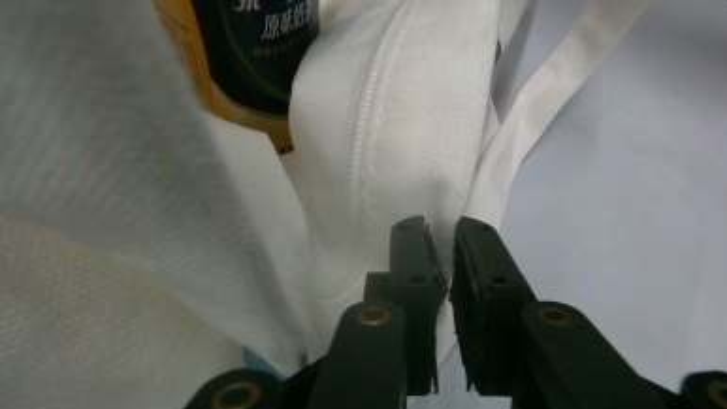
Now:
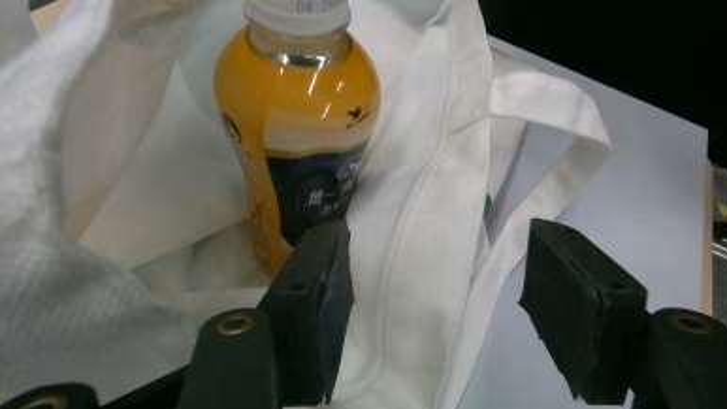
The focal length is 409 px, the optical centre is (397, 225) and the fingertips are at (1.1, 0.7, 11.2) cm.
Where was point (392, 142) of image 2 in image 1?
out of view
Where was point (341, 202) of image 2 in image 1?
[295, 28]
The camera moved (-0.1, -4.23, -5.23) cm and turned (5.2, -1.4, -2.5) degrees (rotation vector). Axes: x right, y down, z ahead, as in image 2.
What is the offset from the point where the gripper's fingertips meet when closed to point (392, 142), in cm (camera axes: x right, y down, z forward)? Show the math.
In image 1: out of view, so can't triangulate
Depth: about 22.5 cm
Right of the camera = (x - centre x) * depth / focal length = (392 - 397) * 22.5 / 409 = -0.3 cm
Down from the camera = (y - centre y) * depth / focal length = (142 - 225) * 22.5 / 409 = -4.6 cm
Offset = (right, down, depth) - fingertips = (-0.3, -4.6, 22.5) - (1.1, 0.7, 11.2) = (-1.4, -5.3, 11.3) cm
Between the fingers? no
